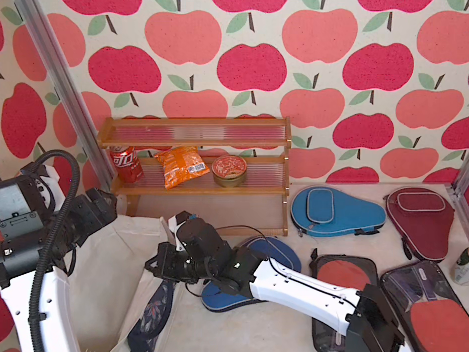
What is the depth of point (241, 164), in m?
1.020
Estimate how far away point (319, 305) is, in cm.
57.5
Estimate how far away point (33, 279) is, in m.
0.427
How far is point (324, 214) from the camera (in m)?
1.099
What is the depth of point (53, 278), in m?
0.437
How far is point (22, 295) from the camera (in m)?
0.423
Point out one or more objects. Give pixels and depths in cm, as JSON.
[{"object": "round gold red tin", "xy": [228, 171], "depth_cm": 100.3}, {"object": "red soda can", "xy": [125, 160], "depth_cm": 95.7}, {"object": "orange snack bag", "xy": [181, 164], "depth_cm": 100.6}, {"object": "wooden two-tier shelf", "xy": [248, 156], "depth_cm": 119.6}]
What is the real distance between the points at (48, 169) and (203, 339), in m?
0.523
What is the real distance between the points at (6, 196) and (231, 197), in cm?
76.9
